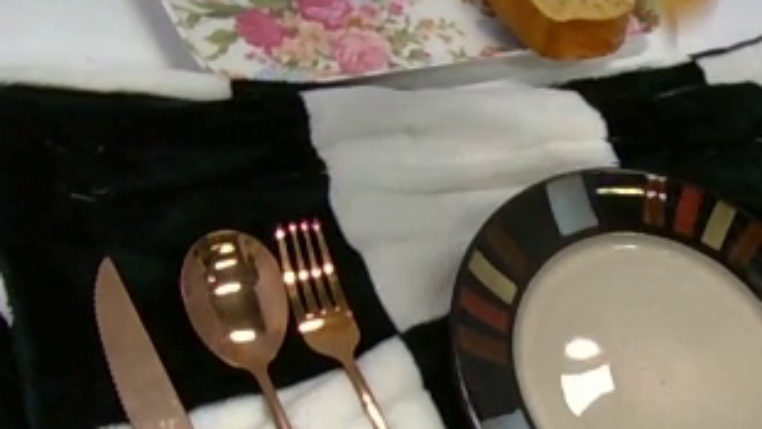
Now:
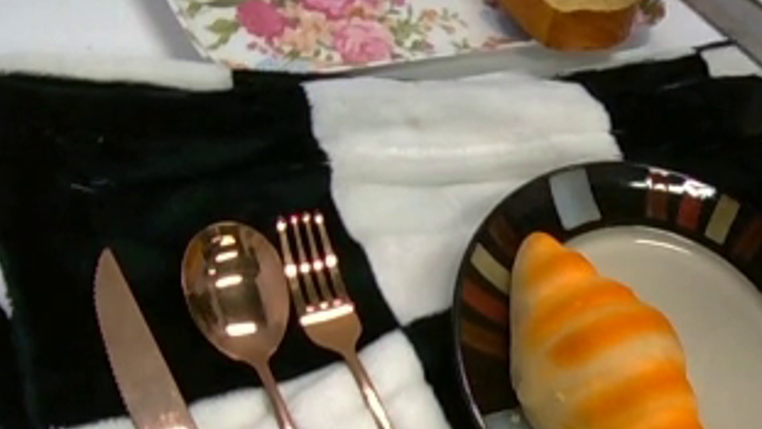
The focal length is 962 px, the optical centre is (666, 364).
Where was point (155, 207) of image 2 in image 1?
[155, 216]
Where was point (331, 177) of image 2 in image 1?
[330, 185]
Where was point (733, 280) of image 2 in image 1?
[730, 286]
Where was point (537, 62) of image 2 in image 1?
[533, 71]
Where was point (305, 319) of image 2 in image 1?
[303, 326]
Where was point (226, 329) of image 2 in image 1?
[225, 337]
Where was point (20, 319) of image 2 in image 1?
[21, 328]
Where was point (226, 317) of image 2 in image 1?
[225, 324]
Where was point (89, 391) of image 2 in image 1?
[89, 397]
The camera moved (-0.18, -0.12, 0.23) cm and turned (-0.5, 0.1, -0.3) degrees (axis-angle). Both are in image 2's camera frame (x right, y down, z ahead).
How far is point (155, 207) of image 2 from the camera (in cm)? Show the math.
In image 1: (155, 216)
Lens distortion: small
Corrected for the turn = (155, 216) rotated by (0.5, -0.1, 0.3) degrees = (153, 205)
Disparity in x = 153 - 155 = -2 px, too small to triangulate
Depth by eye: about 38.3 cm
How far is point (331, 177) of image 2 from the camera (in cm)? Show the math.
In image 1: (330, 185)
Lens distortion: small
Corrected for the turn = (330, 185) rotated by (0.5, -0.1, 0.3) degrees = (329, 174)
Disparity in y = 174 - 177 = -3 px, too small to triangulate
Depth by eye: about 42.8 cm
